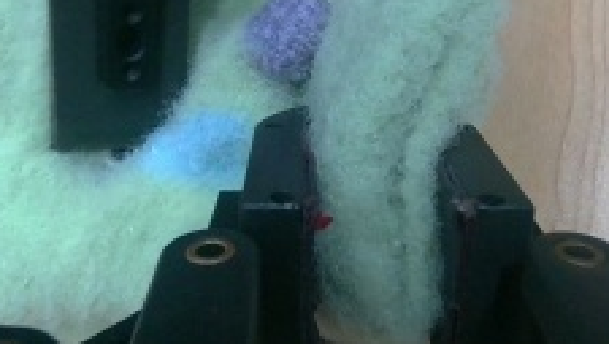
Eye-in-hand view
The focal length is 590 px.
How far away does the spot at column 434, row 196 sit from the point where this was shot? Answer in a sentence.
Seen from the camera, the spot at column 434, row 196 lies at a depth of 84 mm.
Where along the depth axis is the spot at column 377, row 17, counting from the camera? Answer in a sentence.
Measured from the camera, the spot at column 377, row 17 is 87 mm away.
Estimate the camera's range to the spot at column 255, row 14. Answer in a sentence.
In this image, the depth of the spot at column 255, row 14 is roughly 101 mm.
